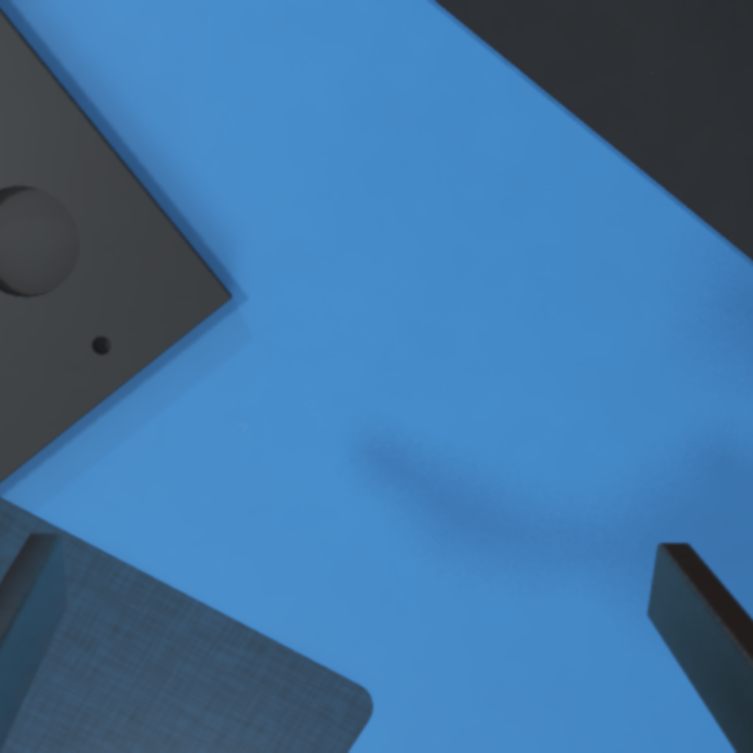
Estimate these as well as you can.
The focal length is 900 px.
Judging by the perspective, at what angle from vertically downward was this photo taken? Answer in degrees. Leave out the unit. 15
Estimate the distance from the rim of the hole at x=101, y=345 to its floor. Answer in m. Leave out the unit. 0.007
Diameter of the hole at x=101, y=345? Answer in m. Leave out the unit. 0.006
